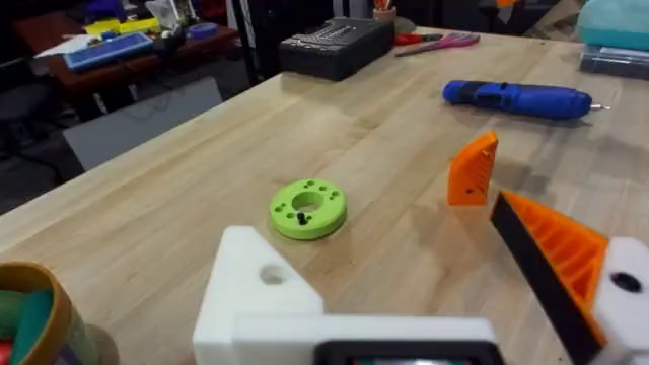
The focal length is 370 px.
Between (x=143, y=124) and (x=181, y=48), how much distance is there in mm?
334

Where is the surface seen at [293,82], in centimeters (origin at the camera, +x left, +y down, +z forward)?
(5.8, -21.5, 76.8)

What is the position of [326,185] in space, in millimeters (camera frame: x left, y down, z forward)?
(-5, -1, 451)

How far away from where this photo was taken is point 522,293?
1.084 ft

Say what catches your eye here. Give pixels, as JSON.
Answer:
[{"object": "holder", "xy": [266, 289]}]

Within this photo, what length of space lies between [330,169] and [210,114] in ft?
0.999

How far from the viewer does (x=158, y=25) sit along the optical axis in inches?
64.12

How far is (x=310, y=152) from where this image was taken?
549mm

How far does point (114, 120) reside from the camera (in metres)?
1.405

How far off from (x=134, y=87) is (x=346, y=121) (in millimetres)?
1166

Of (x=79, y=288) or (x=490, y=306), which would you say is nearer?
(x=490, y=306)

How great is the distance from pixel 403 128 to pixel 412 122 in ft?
0.077

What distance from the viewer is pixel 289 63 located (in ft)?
2.629

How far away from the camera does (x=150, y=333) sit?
336 mm

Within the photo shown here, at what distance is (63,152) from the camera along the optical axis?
2489 millimetres

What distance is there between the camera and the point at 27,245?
17.65 inches

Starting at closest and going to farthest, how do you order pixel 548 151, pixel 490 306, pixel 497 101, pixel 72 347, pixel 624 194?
pixel 72 347 → pixel 490 306 → pixel 624 194 → pixel 548 151 → pixel 497 101

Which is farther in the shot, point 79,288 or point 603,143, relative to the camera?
point 603,143
